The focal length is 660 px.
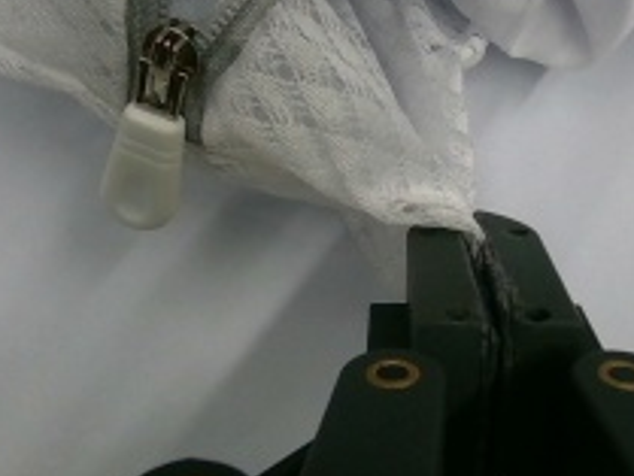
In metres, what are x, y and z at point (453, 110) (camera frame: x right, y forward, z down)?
(0.020, 0.095, -0.019)

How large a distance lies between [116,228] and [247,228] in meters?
0.022

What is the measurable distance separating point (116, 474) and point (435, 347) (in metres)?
0.064

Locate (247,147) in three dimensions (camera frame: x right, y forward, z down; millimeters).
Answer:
(-9, 87, -12)

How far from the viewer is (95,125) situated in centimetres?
12.5

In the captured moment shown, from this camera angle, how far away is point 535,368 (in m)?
0.069

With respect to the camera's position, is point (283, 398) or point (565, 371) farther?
point (283, 398)

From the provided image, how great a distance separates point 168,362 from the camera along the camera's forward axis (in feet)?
0.378

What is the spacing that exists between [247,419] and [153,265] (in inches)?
1.23

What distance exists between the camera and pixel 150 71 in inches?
3.28

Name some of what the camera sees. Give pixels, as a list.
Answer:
- mesh bag [344, 92]

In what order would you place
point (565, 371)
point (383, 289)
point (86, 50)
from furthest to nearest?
point (383, 289), point (86, 50), point (565, 371)

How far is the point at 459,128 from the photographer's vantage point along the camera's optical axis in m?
0.095

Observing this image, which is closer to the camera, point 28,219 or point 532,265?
point 532,265

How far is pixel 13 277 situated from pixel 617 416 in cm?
9.9

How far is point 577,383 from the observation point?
0.205 ft

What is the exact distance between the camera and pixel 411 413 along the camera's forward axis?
0.059 m

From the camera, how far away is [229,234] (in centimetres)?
12.2
